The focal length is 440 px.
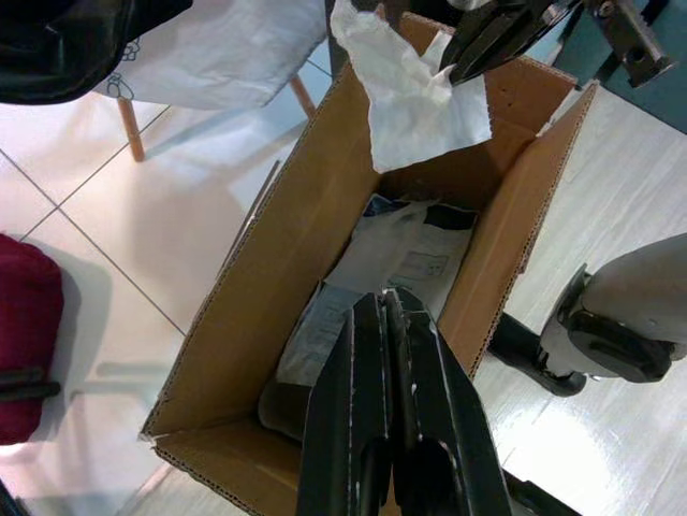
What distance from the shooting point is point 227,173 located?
81.9cm

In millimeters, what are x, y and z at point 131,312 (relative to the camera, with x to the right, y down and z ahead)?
(-372, 99, 756)

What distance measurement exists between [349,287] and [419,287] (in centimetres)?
9.1

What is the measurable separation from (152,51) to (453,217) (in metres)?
0.418

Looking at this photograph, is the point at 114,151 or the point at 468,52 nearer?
the point at 468,52

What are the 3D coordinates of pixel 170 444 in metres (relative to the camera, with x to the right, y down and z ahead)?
(-0.133, 0.143, 0.327)

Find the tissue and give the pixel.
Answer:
(414, 100)

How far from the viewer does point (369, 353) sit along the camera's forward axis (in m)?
0.077

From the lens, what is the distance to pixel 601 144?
764mm

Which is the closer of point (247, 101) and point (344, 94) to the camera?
point (344, 94)

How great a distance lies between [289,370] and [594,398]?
17.77 inches

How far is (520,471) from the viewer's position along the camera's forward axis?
615 millimetres

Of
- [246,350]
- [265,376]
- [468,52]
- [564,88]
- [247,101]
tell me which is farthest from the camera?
[247,101]

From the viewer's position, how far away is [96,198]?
81.9 centimetres

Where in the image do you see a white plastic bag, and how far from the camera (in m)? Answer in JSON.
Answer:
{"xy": [400, 256], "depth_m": 0.590}

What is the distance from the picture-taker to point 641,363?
30.7 cm

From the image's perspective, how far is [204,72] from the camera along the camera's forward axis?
55.2 cm

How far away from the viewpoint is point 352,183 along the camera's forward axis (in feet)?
1.724

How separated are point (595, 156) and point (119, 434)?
916 mm
